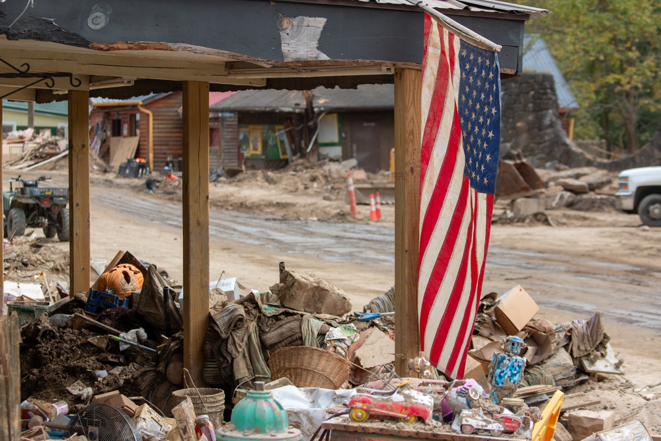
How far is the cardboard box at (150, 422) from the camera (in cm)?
985.2
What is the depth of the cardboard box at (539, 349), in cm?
1419.5
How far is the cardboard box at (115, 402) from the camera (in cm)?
1058.6
